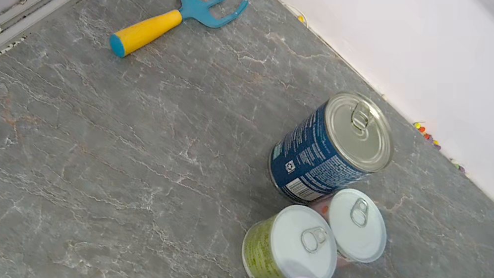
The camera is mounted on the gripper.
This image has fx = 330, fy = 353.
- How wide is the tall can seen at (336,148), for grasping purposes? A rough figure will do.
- 8 centimetres
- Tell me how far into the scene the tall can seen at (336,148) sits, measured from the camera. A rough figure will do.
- 32 centimetres
